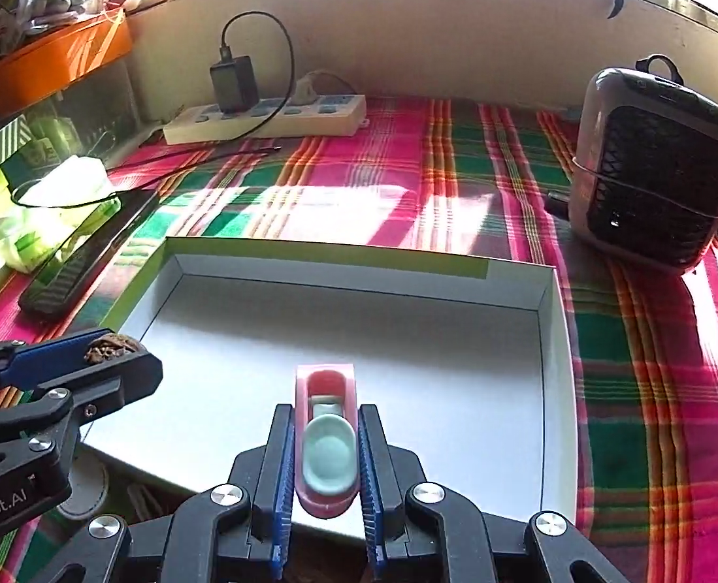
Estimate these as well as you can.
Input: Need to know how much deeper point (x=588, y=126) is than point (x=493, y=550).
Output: 6.0 in
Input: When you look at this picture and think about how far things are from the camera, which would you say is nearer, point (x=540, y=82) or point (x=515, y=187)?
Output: point (x=515, y=187)
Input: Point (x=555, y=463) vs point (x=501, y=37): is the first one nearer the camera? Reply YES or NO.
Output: YES
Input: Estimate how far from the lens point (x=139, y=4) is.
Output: 16.8 in
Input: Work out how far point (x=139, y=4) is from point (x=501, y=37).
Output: 20.3 in
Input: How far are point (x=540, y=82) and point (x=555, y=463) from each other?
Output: 18.7 in
